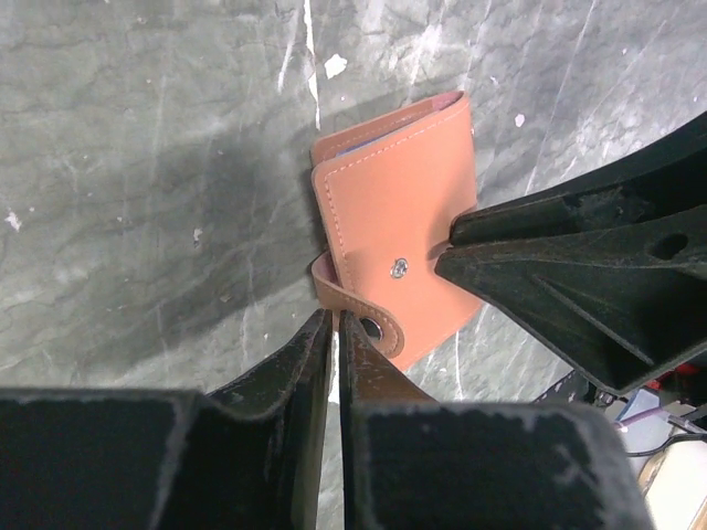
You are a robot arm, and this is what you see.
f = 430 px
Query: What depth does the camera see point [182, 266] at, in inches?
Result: 5.5 in
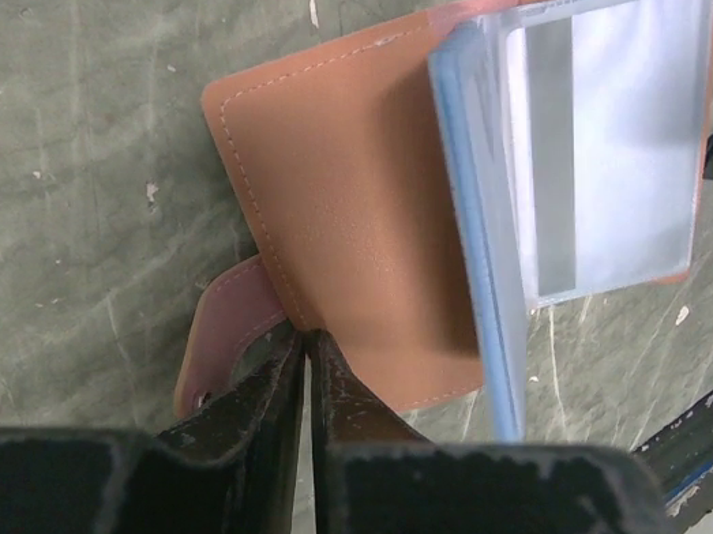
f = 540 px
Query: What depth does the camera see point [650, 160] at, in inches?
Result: 6.6 in
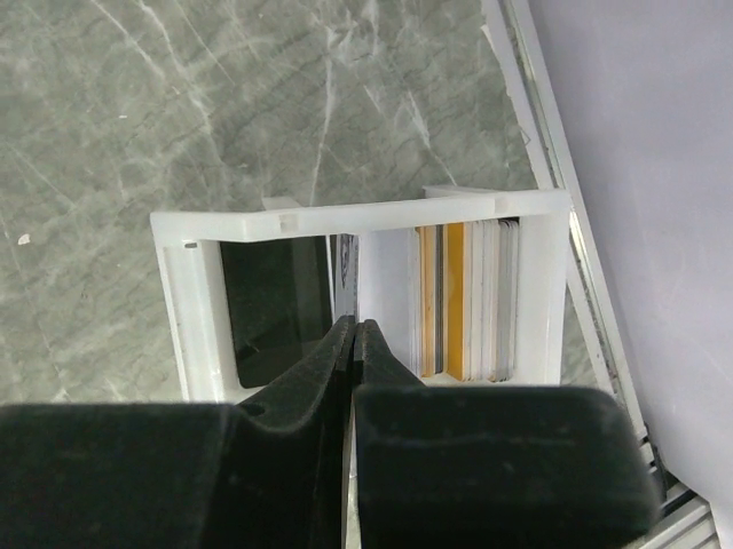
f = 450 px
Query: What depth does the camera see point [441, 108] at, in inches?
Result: 10.0 in
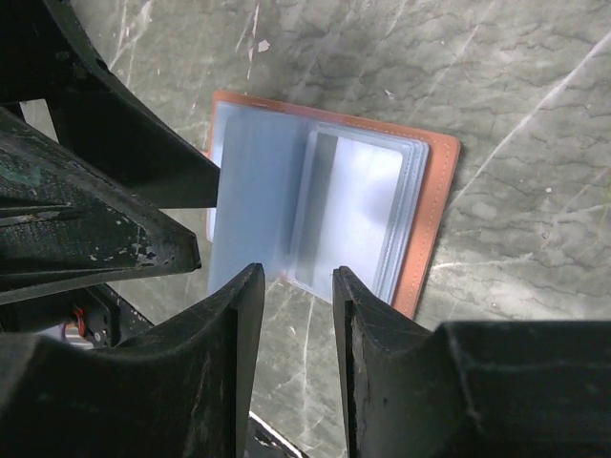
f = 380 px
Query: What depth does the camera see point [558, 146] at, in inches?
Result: 5.7 in
